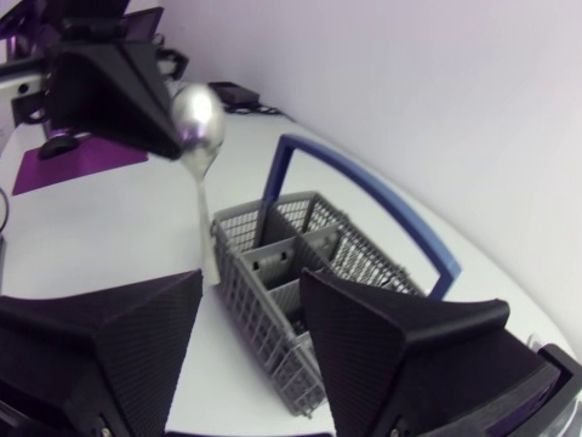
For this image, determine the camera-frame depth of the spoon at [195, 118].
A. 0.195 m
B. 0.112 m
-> B.
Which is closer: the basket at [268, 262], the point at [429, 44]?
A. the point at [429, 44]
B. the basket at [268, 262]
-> B.
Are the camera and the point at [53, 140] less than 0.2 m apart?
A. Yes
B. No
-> B.
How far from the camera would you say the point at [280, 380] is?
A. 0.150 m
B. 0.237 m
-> B.
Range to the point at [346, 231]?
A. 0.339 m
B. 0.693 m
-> A.
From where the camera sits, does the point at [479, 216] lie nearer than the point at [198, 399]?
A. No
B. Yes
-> A.
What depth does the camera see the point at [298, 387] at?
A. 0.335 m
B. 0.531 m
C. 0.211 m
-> C.
